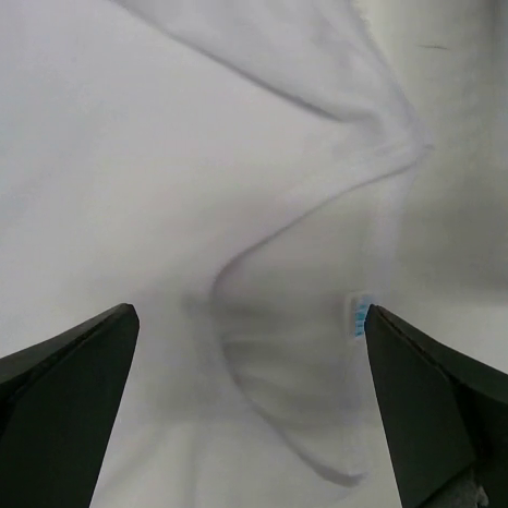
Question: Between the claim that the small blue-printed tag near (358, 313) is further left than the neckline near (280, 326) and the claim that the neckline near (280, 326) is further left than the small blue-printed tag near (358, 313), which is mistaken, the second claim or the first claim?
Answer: the first claim

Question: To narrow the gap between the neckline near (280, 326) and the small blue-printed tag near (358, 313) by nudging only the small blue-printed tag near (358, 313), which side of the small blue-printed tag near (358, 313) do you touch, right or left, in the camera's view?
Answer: right

